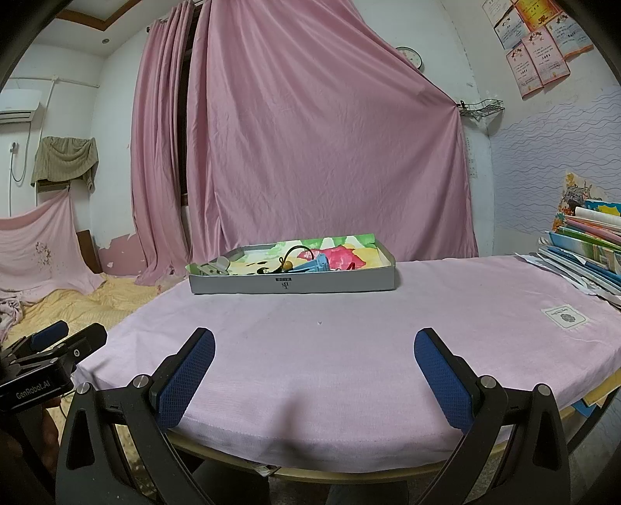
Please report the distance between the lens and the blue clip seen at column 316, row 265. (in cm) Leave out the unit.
36.8
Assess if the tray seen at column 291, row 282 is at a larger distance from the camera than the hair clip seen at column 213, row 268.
no
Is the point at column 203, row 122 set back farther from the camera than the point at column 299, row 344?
yes
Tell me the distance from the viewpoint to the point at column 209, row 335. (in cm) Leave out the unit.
10.2
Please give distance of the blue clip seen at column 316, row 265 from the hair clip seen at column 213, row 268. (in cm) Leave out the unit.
23.6
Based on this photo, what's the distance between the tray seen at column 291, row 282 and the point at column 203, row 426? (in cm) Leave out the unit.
23.9
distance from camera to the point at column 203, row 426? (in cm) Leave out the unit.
13.0
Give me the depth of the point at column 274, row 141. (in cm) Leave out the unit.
113.1
